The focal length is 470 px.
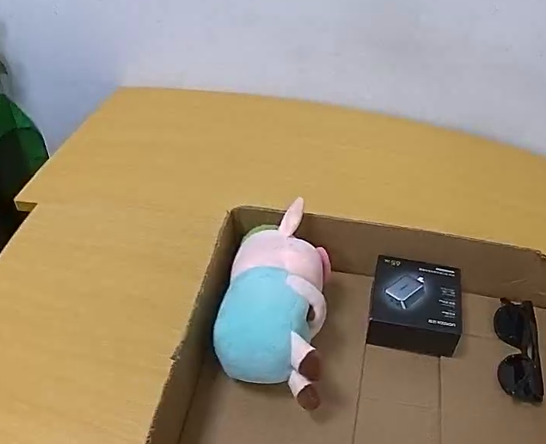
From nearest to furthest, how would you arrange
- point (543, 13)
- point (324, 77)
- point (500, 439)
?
point (500, 439) → point (543, 13) → point (324, 77)

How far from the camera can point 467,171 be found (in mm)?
785

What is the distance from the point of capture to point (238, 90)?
0.956 m

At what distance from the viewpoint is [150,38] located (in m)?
0.913

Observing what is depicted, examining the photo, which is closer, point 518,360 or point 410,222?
point 518,360

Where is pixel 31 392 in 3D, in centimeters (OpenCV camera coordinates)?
(-28.3, 17.7, 46.5)

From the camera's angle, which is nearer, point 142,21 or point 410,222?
point 410,222

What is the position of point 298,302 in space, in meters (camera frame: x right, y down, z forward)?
(0.023, 0.074, 0.431)

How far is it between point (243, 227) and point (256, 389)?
193mm

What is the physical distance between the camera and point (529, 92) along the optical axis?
0.757 metres

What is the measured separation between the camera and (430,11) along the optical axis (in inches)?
28.72

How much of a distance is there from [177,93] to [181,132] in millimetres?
171

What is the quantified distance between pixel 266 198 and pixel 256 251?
0.746 feet

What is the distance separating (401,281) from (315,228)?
0.380 feet

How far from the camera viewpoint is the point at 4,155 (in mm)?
1195

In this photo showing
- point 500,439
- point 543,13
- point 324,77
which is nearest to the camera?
point 500,439

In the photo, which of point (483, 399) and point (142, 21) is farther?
point (142, 21)

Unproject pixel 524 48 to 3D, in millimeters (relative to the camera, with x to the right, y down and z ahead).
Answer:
(421, -329, 706)

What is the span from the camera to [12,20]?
93.1 cm

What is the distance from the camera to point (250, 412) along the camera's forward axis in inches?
17.37

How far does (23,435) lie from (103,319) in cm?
17.2

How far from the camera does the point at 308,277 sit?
0.461 metres

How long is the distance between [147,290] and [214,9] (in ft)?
1.855
